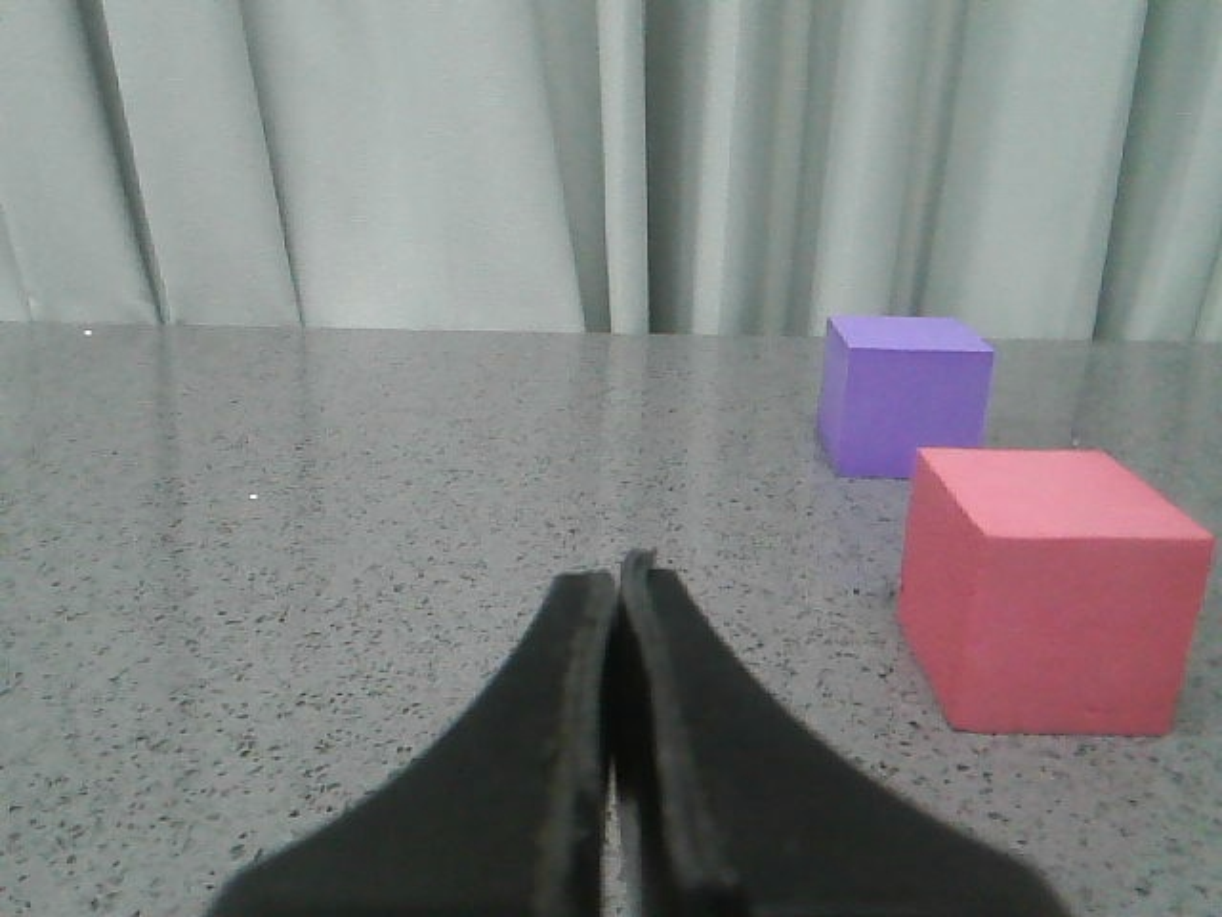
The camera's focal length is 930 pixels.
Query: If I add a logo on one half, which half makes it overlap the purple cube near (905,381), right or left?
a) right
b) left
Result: a) right
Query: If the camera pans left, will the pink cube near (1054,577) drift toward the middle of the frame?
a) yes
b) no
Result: b) no
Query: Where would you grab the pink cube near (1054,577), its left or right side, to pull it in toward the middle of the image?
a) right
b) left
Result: b) left
